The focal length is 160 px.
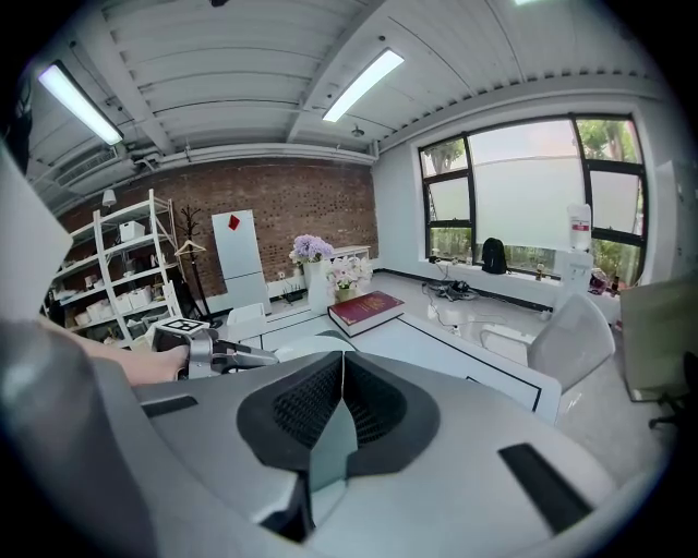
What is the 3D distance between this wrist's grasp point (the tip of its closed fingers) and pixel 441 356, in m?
0.360

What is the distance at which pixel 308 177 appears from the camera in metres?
2.808

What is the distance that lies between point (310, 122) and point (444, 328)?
11.544 feet

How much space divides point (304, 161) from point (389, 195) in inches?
72.79

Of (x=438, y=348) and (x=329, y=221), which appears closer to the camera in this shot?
(x=438, y=348)

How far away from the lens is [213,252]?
2.244 metres

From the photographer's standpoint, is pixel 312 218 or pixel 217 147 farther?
pixel 312 218

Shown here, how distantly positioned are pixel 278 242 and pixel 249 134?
1983 mm

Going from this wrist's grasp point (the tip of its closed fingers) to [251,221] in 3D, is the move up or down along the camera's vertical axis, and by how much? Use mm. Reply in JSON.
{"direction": "up", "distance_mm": 748}

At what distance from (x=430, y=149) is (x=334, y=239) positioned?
100.57 inches

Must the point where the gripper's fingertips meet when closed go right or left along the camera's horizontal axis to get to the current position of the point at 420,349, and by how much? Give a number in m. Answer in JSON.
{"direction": "right", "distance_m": 0.194}

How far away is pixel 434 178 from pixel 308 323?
327.3 cm

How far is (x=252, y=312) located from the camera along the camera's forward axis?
568 millimetres

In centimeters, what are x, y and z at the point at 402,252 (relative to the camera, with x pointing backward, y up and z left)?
(-337.2, 45.8, -119.0)

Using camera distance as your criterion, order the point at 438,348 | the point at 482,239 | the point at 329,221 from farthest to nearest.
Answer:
the point at 329,221 > the point at 482,239 > the point at 438,348

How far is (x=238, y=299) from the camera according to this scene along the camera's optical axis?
2.038 m

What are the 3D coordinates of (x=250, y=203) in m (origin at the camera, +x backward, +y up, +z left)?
(-2.421, 1.193, 1.633)

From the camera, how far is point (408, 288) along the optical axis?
9.344ft

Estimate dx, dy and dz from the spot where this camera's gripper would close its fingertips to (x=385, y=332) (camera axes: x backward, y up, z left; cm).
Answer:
(-36.3, -12.5, -12.2)

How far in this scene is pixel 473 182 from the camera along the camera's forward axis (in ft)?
6.559

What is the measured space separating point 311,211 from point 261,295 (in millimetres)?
1775

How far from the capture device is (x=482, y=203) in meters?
2.004

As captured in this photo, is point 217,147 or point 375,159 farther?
point 375,159

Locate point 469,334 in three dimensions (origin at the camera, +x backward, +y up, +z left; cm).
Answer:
(-144.4, -63.8, -129.4)

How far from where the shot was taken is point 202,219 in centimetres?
206.3

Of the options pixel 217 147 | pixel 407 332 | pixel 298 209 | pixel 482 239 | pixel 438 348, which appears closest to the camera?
pixel 438 348

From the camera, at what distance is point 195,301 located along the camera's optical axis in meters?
2.165
